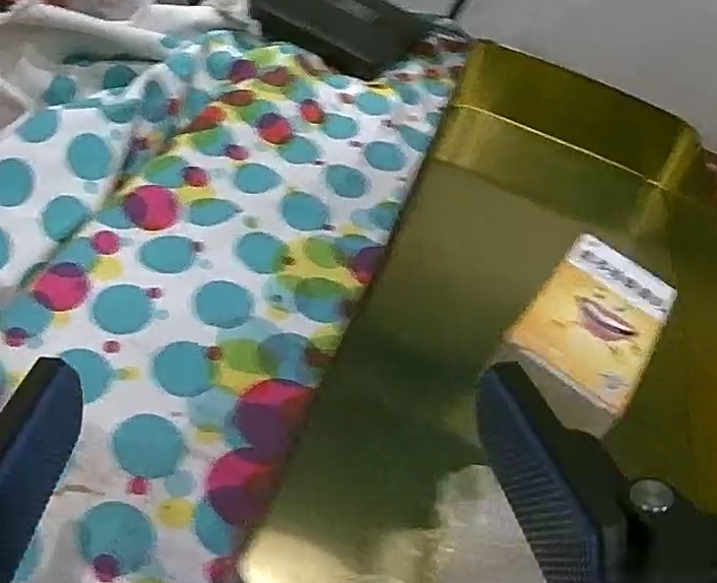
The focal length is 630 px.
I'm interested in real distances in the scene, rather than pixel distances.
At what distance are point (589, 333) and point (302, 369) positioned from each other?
0.357 ft

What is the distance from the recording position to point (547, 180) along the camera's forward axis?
350 millimetres

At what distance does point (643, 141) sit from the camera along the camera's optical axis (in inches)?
14.22

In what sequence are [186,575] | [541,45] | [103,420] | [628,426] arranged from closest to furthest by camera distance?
1. [186,575]
2. [103,420]
3. [628,426]
4. [541,45]

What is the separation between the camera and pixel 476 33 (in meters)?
0.46

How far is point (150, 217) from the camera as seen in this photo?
262mm

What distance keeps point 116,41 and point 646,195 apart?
0.34 metres

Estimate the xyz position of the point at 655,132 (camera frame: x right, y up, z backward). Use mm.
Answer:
(190, 92, -354)

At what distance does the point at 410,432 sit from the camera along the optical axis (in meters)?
0.22

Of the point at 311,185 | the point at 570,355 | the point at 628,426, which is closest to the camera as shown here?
the point at 570,355

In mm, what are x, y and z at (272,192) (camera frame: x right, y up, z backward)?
(-41, 47, -292)

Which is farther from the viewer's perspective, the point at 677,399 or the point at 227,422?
the point at 677,399

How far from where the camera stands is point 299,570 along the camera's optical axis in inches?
6.82

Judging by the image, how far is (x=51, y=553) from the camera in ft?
0.52

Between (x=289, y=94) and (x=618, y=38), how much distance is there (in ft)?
0.88

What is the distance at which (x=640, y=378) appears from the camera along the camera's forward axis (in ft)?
0.85

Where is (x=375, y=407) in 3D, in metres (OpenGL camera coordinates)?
(0.006, -0.042, -0.220)

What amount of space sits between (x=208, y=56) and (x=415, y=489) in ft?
0.95

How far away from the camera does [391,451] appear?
210mm

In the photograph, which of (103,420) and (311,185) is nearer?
(103,420)

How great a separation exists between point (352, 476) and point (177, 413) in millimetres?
63

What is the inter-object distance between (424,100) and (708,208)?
18.9cm

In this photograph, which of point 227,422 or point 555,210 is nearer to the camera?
point 227,422
